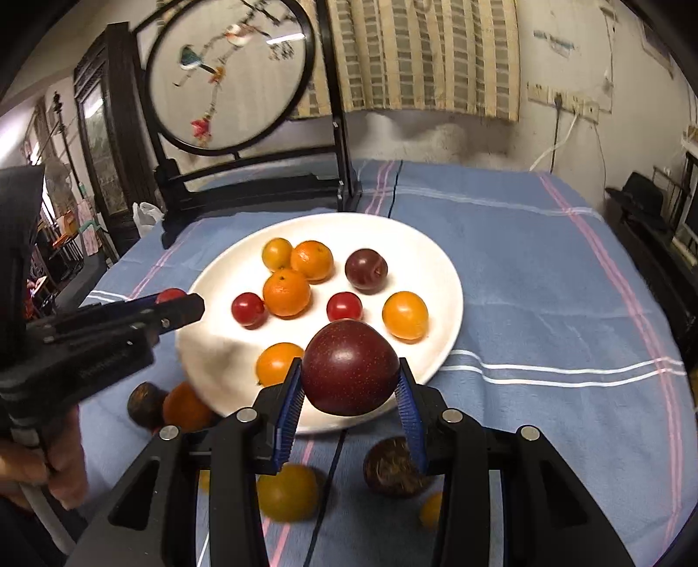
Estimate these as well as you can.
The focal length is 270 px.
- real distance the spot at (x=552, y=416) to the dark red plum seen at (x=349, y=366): 17.1 cm
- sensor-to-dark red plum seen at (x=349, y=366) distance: 9.5 cm
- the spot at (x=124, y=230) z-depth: 118.4 cm
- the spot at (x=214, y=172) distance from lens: 37.1 cm
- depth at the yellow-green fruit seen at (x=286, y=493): 11.4 cm
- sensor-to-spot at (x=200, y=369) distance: 18.3 cm
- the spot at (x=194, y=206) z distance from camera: 42.3 cm
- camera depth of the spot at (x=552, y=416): 14.3 cm
